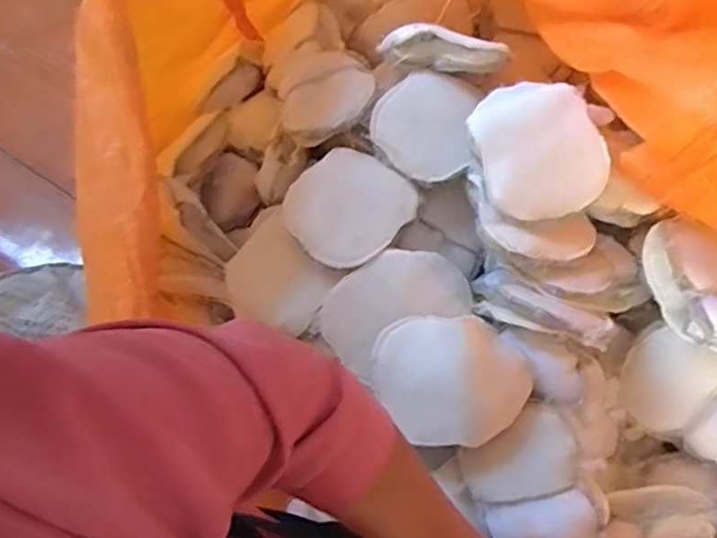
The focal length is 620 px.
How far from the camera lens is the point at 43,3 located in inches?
49.94

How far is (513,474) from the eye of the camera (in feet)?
2.248

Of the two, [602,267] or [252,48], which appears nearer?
[602,267]

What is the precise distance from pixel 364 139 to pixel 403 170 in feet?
0.221

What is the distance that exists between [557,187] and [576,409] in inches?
9.95

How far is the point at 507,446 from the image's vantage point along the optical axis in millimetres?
697

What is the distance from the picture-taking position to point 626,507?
0.691 m

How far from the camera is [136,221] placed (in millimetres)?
681

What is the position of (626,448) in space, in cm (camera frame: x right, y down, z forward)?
(33.8, 22.6, 77.3)

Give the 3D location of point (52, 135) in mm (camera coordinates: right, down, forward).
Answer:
(-656, -286, 1364)

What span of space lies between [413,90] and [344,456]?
22.15 inches

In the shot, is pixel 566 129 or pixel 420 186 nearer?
pixel 566 129

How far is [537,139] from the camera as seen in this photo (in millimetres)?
714

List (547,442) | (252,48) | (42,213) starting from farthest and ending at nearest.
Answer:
(42,213) → (252,48) → (547,442)

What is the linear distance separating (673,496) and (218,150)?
2.417 ft

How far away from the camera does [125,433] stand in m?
0.218

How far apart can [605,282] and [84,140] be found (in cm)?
62.0

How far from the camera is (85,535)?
203 millimetres

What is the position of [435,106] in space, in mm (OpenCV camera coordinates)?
(103, -216, 828)

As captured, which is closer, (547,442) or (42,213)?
(547,442)

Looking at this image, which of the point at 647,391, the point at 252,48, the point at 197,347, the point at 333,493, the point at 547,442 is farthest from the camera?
the point at 252,48

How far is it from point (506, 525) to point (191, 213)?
52.6 cm

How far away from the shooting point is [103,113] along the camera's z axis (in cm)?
68.0
